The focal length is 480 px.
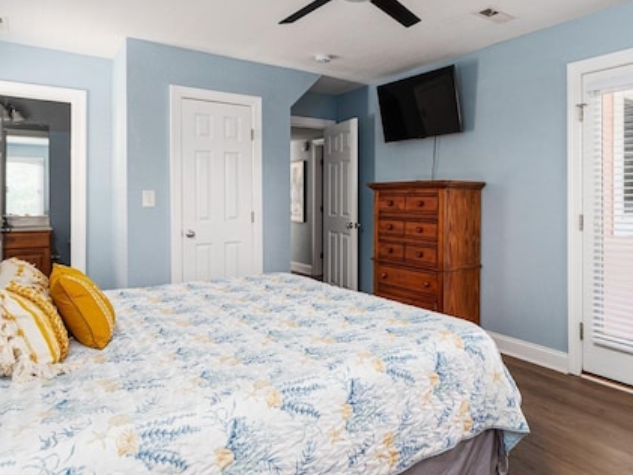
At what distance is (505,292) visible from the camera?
12.1 feet

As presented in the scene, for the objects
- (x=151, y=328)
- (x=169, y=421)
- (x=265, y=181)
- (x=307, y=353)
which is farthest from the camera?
(x=265, y=181)

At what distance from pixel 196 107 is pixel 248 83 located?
551 millimetres

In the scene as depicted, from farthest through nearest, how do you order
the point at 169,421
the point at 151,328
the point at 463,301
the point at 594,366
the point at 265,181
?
the point at 265,181 > the point at 463,301 > the point at 594,366 > the point at 151,328 > the point at 169,421

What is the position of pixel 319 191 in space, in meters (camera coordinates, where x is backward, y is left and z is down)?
(-7.12, -0.07, -0.70)

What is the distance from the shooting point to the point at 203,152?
4.20 meters

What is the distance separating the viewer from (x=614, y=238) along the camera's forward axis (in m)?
2.92

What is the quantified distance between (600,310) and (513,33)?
2.12 metres

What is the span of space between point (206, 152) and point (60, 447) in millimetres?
3257

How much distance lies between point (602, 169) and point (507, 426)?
2.00 m

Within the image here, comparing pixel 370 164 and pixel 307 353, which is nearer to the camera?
pixel 307 353

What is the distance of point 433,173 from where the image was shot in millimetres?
4373

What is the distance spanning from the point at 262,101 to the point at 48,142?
3.29 m

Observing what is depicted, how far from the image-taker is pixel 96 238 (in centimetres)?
446

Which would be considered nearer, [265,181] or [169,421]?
[169,421]

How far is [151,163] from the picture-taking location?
4.00 meters

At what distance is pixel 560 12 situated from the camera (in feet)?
9.62

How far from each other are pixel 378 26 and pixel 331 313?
7.19ft

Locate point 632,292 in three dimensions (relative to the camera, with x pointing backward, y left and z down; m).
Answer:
(-2.83, -2.02, 0.36)

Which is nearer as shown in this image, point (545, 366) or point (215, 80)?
point (545, 366)

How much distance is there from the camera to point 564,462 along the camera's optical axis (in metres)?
2.15

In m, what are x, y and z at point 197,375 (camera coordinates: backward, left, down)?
(-1.58, 0.36, 0.43)

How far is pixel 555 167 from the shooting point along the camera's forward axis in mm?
3242
